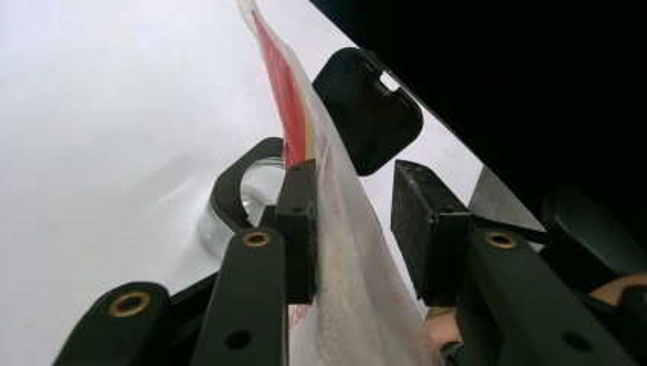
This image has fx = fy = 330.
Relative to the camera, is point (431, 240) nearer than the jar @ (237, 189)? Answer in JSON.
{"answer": true}
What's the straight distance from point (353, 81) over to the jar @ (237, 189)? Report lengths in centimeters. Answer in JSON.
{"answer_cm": 9.9}
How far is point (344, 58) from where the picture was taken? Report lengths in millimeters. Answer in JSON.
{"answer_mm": 200}
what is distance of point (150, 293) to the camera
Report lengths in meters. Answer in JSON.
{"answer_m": 0.061}
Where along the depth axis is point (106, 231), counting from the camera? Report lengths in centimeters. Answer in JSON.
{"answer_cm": 23.8}
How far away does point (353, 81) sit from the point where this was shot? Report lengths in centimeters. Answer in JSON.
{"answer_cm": 20.4}
